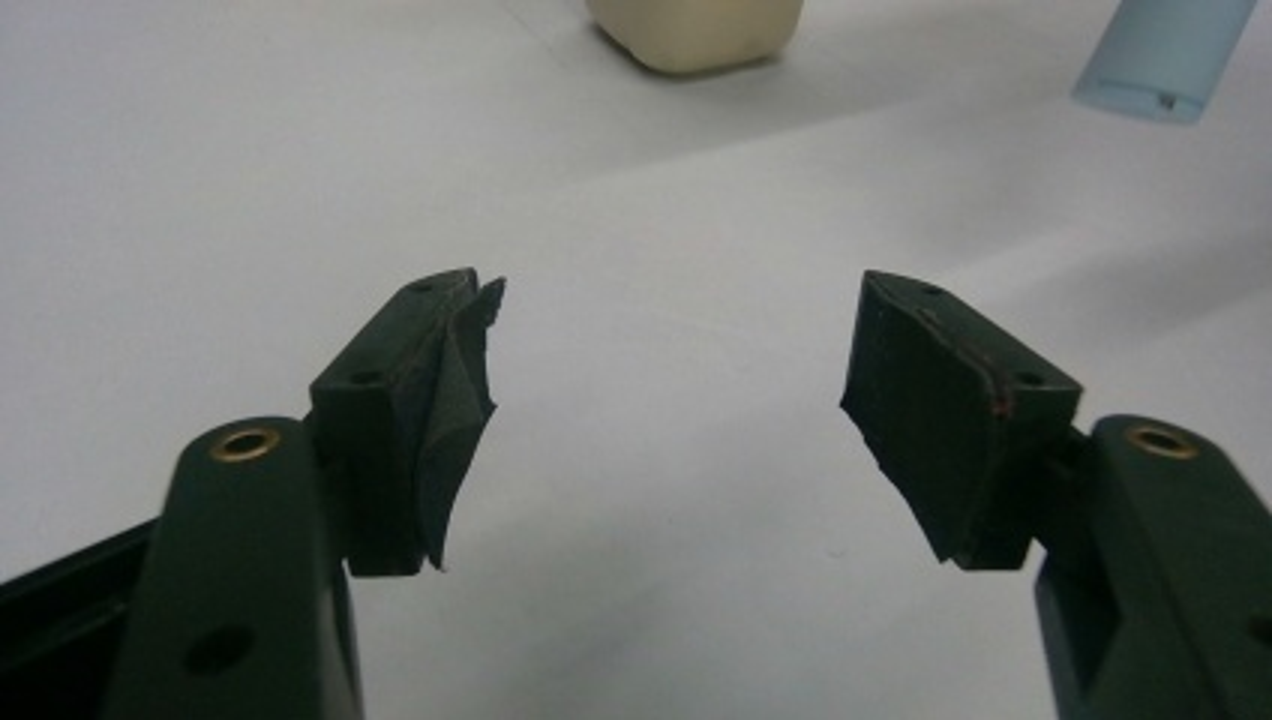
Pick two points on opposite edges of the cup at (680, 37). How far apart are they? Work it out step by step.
Physical size ≈ 8.0 cm
Edges: (607, 37), (790, 37)
Size in the image = 790 - 607 = 183 px
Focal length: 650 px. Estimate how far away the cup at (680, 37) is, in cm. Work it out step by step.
Distance from the camera = focal length × physical size / size in the image = 650 × 8.0 / 183 = 28.4 cm
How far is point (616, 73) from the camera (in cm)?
28.1
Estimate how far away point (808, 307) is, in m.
0.194
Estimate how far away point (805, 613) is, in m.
0.135
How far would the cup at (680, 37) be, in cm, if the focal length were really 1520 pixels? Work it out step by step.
Distance from the camera = focal length × physical size / size in the image = 1520 × 8.0 / 183 = 66.4 cm
